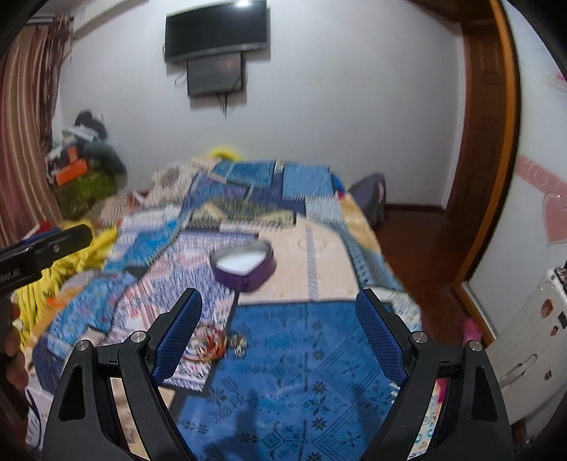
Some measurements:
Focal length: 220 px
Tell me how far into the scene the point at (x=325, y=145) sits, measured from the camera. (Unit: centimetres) 150.3
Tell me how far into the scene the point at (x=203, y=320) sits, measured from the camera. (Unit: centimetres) 25.6
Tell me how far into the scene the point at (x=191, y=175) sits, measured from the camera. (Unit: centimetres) 74.1
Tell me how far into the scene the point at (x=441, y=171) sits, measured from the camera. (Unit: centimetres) 158.3
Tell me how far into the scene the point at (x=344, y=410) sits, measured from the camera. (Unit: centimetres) 14.3
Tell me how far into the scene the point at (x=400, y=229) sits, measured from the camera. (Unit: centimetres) 157.9
